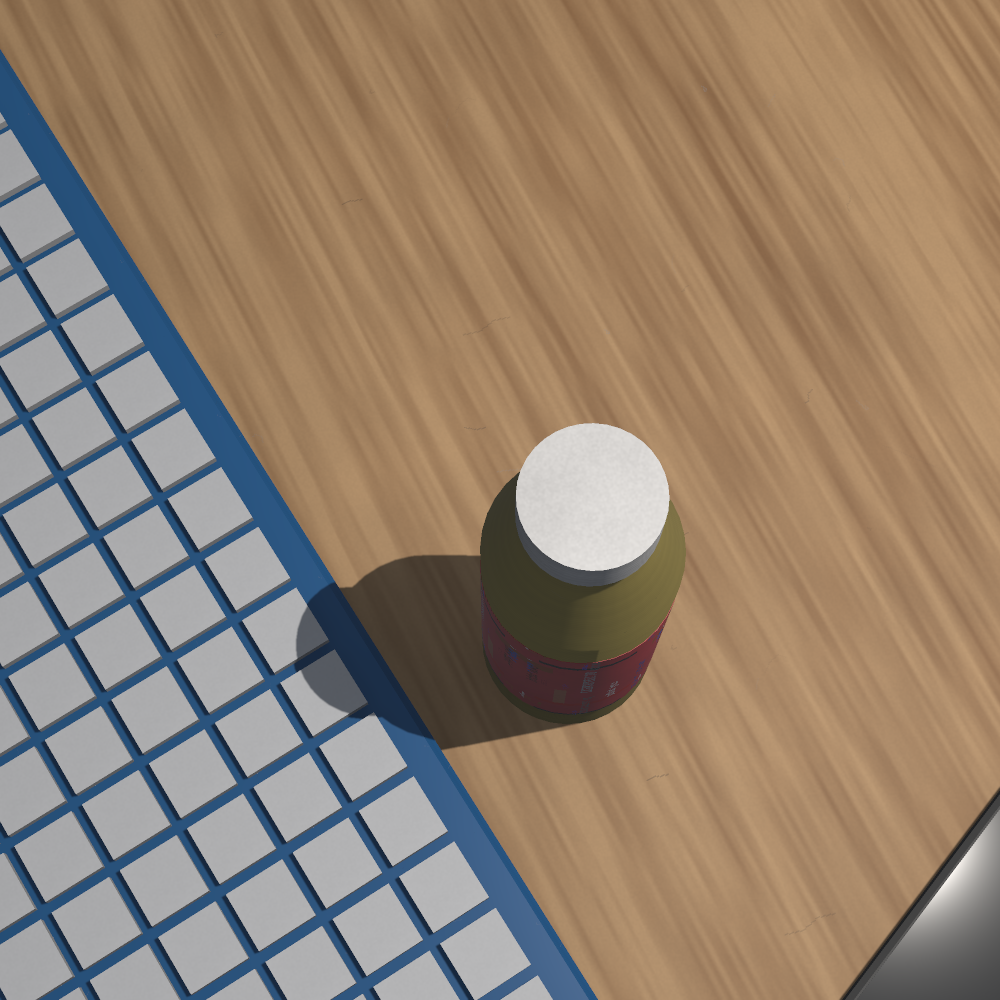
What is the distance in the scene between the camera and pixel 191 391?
1.701ft

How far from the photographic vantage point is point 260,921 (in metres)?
0.478

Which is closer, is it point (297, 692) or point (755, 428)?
point (297, 692)

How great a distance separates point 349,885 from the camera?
1.576ft

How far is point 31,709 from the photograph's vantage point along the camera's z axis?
492 mm

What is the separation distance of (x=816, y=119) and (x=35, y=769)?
278mm

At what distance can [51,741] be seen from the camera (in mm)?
490

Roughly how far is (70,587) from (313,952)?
4.38 inches

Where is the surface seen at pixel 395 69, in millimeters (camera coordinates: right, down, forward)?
(-30, -123, 560)

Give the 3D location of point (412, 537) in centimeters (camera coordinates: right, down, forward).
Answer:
(-2.3, 1.0, 52.2)

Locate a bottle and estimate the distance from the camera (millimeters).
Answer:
(579, 573), 382 millimeters

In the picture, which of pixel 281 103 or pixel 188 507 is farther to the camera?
pixel 281 103

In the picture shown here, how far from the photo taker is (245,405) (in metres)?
0.532

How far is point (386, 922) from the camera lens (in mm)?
478

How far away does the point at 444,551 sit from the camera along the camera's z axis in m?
0.521

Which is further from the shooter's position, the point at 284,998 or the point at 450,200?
the point at 450,200

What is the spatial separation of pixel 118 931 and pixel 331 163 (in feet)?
0.714

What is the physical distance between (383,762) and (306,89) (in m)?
0.197
